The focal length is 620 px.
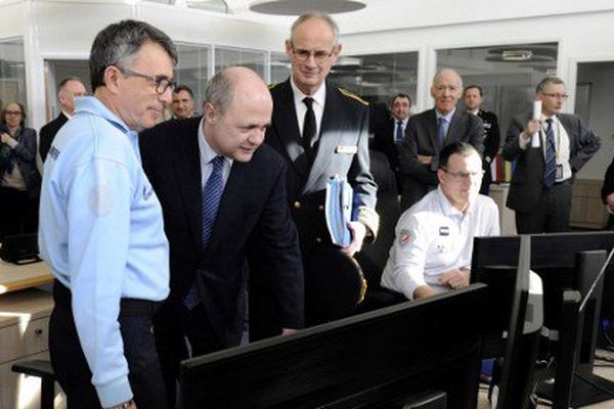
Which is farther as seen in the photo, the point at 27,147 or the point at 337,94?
the point at 27,147

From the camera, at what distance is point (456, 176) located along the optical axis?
2322 millimetres

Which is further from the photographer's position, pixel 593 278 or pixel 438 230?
pixel 438 230

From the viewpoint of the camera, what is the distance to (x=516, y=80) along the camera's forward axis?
25.3 feet

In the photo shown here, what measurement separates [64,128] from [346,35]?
7.99m

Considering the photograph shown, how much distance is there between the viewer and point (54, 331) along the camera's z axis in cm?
136

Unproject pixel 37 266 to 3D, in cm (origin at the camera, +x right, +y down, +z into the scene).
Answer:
(-120, 28, 278)

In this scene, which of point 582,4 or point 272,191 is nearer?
point 272,191

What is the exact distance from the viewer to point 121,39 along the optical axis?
1333 millimetres

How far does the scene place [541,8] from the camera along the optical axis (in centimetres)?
698

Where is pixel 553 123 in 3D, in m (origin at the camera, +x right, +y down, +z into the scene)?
(1.70, -0.56, 4.30)

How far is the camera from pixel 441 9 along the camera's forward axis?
25.5 ft

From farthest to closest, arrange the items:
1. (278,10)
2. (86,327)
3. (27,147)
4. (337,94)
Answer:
(278,10), (27,147), (337,94), (86,327)

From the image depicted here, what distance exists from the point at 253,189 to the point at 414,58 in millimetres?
6927

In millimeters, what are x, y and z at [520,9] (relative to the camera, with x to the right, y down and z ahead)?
(2443, -2232, 7117)

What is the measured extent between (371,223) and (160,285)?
37.3 inches

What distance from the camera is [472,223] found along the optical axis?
92.4 inches

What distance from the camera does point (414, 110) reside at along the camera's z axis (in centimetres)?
822

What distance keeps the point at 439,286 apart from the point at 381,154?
60cm

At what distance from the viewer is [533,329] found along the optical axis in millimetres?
961

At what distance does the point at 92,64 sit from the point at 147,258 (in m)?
0.44

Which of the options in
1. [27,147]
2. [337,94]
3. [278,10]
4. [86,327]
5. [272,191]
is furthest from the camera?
[278,10]

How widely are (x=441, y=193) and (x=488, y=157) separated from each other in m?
2.90
